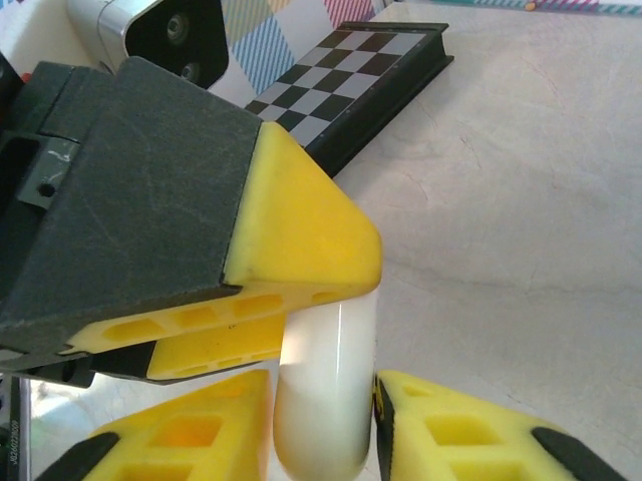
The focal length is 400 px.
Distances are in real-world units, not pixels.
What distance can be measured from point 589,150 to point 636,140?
3.1cm

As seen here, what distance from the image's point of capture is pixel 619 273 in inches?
9.81

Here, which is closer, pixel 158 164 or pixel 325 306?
pixel 158 164

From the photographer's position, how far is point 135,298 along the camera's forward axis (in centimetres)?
6.0

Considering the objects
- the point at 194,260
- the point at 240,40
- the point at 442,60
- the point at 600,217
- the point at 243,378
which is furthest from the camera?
the point at 240,40

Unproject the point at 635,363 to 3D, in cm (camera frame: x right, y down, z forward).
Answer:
(17.8, 6.8, 21.7)

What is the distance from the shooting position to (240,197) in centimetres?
6.8

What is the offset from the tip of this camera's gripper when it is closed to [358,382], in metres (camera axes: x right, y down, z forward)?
(0.008, -0.005, -0.008)

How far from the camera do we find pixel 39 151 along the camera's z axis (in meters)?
0.067

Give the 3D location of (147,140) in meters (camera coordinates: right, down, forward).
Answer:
(-0.029, -0.017, 0.067)

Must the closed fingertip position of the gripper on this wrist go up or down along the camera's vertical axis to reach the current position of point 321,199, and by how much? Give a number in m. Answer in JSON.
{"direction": "up", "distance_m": 0.044}

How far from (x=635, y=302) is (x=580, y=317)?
0.103 feet

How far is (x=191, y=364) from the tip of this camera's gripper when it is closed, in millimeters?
55

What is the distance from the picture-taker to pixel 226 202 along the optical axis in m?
0.067

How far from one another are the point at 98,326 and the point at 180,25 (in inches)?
4.00

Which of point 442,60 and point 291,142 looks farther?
point 442,60

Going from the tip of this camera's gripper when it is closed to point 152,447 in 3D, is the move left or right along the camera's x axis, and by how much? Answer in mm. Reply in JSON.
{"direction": "left", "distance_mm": 27}

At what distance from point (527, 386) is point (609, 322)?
2.50 inches

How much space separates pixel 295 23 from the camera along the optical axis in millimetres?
632

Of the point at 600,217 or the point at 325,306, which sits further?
the point at 600,217

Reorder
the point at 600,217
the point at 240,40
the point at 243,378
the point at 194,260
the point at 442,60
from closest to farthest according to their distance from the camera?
the point at 194,260 < the point at 243,378 < the point at 600,217 < the point at 442,60 < the point at 240,40

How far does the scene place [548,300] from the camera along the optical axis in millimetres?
256

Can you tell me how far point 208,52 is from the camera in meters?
0.139

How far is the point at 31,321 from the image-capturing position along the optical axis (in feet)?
0.185

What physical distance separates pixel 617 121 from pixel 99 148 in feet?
1.280

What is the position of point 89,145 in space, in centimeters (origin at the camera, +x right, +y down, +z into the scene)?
(-3.7, -1.6, 6.5)

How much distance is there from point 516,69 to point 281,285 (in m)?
0.448
